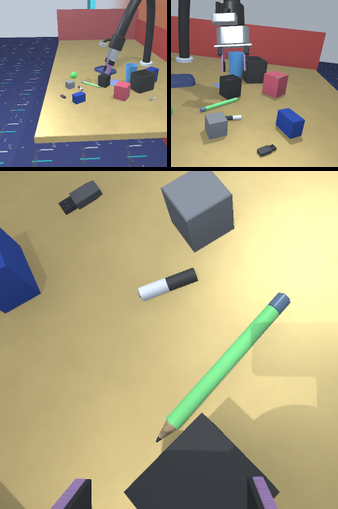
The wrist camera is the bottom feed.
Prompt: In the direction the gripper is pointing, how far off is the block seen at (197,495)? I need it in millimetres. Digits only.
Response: 18

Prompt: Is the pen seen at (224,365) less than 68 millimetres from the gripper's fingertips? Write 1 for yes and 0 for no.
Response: 0

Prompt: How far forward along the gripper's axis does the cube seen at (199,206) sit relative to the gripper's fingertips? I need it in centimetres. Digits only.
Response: 10

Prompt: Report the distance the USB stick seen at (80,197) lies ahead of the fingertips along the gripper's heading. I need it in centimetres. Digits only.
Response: 16

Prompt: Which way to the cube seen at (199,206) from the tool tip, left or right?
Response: right

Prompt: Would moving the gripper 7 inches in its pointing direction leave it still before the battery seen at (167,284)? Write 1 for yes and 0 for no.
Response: 0

